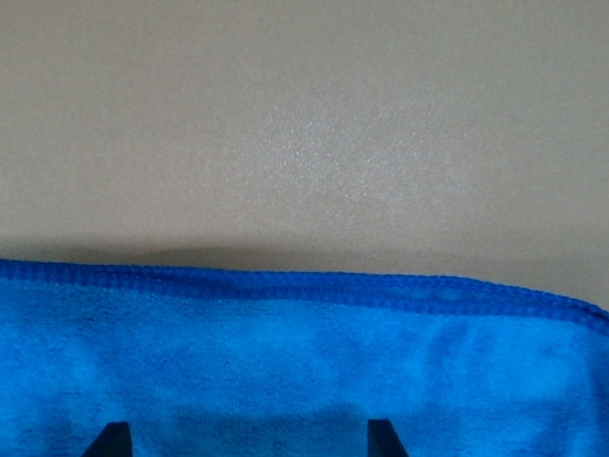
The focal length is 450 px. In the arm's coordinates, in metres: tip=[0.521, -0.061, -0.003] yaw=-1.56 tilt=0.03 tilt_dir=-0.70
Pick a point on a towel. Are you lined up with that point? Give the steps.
Towel: pixel (254, 350)
Spot straight below the gripper: (249, 434)
Offset right in the picture: about 0.002 m
Offset up in the picture: about 0.032 m
Picture right, in the arm's axes = (cos(yaw), sin(yaw)) = (cos(-1.56), sin(-1.56)) = (0.011, -1.000)
Picture up, in the arm's axes = (-sin(yaw), cos(yaw)) = (1.000, 0.011)
Move = offset right * picture right + offset up * picture up = 0.002 * (0.011, -1.000) + 0.032 * (1.000, 0.011) = (0.032, -0.002) m
New position = tip + move = (0.521, -0.061) + (0.032, -0.002) = (0.553, -0.063) m
Length of the move = sqrt(0.032^2 + (-0.002)^2) = 0.032 m
Lined up (within 0.02 m)? 0.032 >= 0.02, so no
